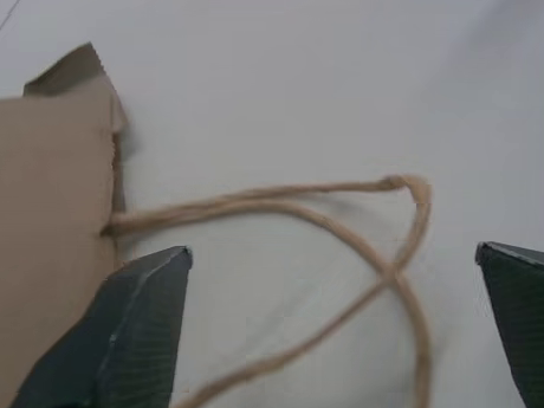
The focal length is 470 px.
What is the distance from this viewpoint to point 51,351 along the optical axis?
62 mm

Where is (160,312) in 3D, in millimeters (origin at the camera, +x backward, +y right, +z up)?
(-78, -19, -18)

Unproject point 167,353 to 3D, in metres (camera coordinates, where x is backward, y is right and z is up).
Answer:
(-0.079, -0.018, -0.026)

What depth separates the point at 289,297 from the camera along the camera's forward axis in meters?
0.14

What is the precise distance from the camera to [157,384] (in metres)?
0.07

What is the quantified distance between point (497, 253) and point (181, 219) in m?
0.10

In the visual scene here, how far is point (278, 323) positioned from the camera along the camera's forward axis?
0.444 feet

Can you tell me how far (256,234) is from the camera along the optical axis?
0.507ft

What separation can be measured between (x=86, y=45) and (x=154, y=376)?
0.19m

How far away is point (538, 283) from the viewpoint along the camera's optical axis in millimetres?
77

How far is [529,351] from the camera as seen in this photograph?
0.257ft

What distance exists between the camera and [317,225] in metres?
0.15

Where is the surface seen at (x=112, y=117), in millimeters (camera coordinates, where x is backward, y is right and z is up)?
(-197, -66, 36)

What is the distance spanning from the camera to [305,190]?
0.16m
